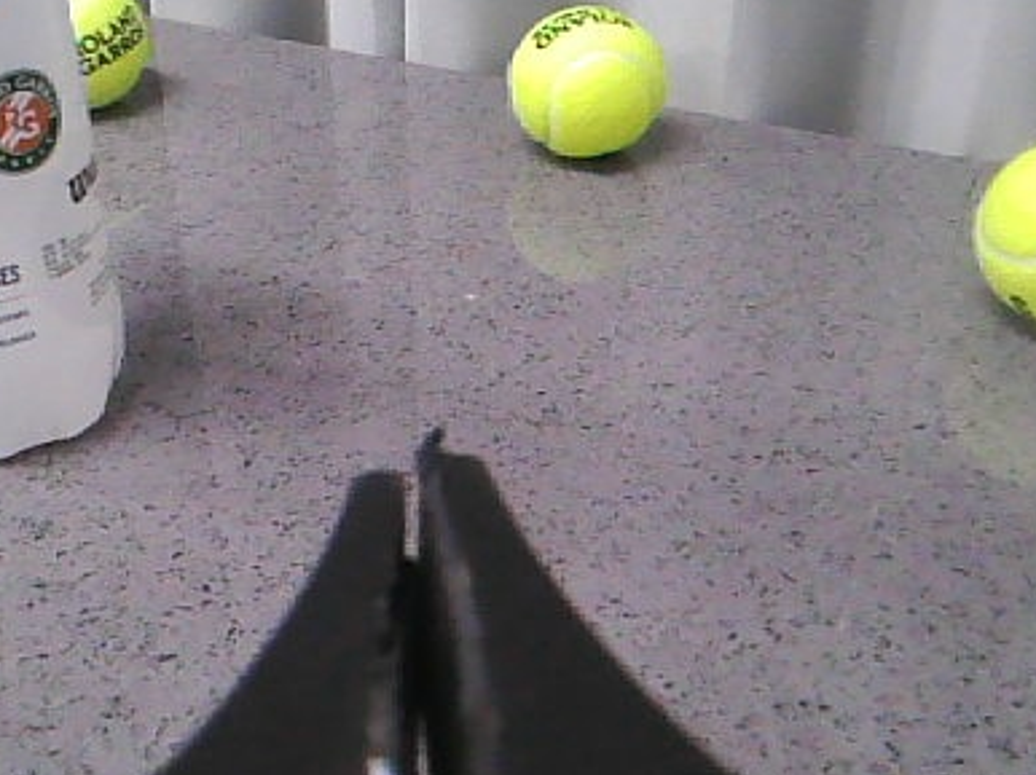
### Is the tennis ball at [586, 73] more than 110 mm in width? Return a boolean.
False

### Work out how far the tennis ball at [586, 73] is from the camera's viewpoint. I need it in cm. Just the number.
56.2

